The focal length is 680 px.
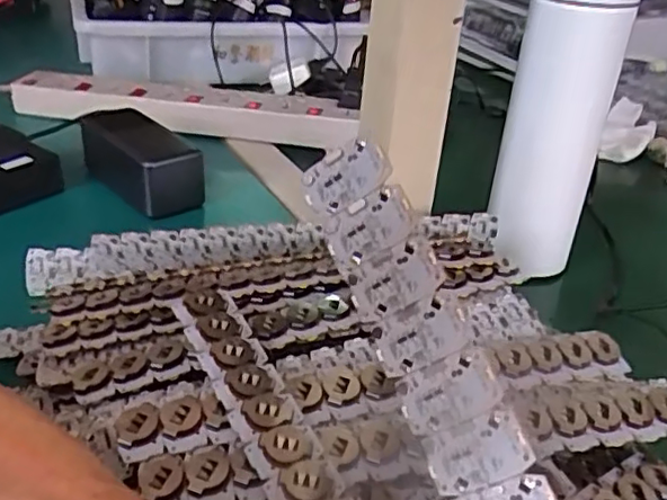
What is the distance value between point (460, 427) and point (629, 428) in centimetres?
16.1

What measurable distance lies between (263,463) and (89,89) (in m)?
0.544

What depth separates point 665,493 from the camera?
12.29 inches

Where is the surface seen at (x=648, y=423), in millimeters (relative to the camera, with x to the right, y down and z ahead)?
(146, 81, 323)

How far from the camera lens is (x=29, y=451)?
241 millimetres

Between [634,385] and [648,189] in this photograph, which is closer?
[634,385]

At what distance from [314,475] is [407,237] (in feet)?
0.373

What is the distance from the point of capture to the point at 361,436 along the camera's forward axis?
0.296 metres

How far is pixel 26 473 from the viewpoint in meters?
0.234

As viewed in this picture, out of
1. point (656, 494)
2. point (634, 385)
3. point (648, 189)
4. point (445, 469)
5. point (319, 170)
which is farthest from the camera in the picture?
point (648, 189)

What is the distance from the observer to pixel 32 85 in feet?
2.297

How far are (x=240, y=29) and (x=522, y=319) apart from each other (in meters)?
0.563

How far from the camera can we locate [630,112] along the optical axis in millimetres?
778

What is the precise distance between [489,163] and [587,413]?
1.817 feet

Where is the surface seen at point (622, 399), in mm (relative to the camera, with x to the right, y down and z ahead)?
(139, 72, 336)

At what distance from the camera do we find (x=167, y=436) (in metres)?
0.282

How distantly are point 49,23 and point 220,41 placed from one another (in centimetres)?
58.0

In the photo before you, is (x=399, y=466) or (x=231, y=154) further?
(x=231, y=154)

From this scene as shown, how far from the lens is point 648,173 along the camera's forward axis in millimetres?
747

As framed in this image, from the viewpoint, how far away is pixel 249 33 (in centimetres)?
80.2

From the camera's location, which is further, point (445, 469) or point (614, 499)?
point (614, 499)

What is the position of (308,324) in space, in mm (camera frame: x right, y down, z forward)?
(-13, 39, 354)

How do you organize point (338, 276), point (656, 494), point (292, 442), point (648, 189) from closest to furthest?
point (292, 442), point (656, 494), point (338, 276), point (648, 189)
